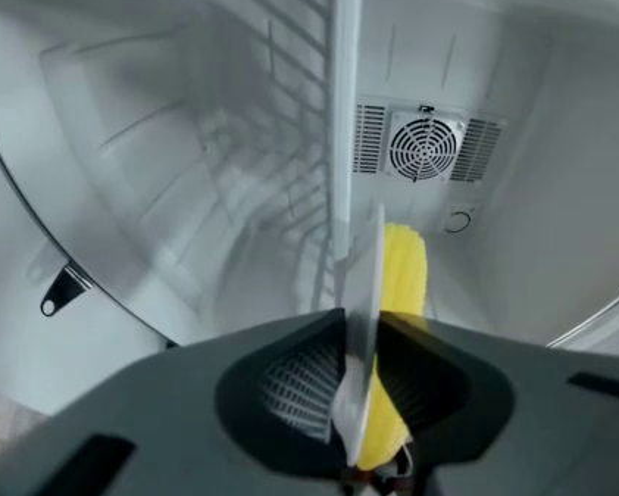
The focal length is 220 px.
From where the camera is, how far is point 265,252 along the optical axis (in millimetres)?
357

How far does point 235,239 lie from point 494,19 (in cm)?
41.7

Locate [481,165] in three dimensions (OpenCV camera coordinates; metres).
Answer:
(0.217, -0.101, 0.214)

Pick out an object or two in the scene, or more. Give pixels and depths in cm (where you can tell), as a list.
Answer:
- round fan grille (424, 143): 20.5 cm
- wire shelf (346, 47)

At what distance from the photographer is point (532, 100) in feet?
0.427

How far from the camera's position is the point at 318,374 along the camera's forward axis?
9.6cm

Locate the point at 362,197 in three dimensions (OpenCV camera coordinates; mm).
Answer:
(71, -68, 291)

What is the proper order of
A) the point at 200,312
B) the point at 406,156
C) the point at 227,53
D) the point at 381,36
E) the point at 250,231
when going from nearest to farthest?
1. the point at 381,36
2. the point at 227,53
3. the point at 406,156
4. the point at 200,312
5. the point at 250,231

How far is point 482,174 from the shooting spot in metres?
0.223

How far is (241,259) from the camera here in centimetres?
34.6

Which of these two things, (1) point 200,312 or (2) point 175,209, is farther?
(1) point 200,312

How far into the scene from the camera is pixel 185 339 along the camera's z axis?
257mm

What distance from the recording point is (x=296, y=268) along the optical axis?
0.342m

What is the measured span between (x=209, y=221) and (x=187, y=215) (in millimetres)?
39

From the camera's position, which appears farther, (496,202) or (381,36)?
(496,202)

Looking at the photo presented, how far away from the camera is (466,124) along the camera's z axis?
179 mm

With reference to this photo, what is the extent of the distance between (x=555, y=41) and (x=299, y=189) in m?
0.362

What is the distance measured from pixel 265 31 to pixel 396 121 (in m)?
0.161
